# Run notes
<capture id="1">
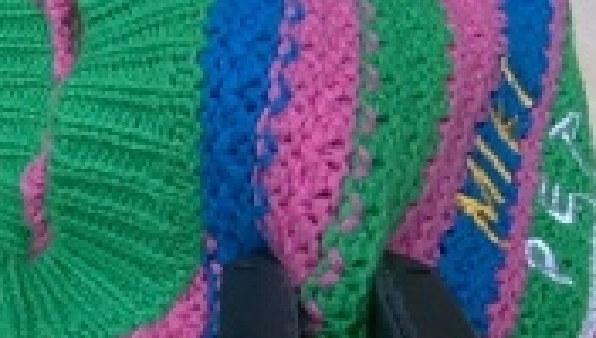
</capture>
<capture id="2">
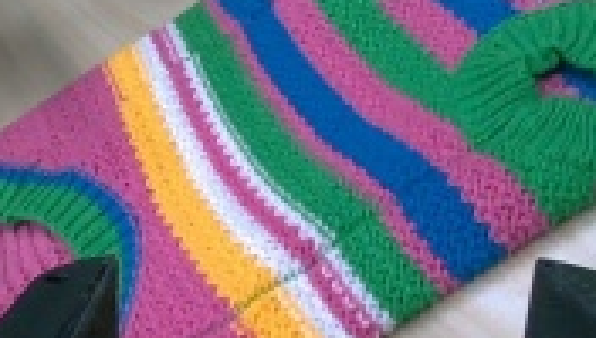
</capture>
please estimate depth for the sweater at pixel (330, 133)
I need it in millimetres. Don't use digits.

two hundred twenty-nine millimetres

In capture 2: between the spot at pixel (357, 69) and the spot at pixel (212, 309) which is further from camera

the spot at pixel (357, 69)

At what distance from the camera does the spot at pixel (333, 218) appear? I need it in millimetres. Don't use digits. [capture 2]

two hundred five millimetres

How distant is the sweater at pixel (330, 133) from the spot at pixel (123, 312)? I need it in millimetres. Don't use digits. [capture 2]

eighty-two millimetres

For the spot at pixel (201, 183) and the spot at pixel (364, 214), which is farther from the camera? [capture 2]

the spot at pixel (201, 183)

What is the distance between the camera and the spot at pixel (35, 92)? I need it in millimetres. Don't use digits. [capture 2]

three hundred eleven millimetres

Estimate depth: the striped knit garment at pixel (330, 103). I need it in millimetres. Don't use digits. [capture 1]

ninety-nine millimetres

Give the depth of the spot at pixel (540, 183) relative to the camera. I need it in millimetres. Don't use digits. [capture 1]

one hundred thirty-five millimetres

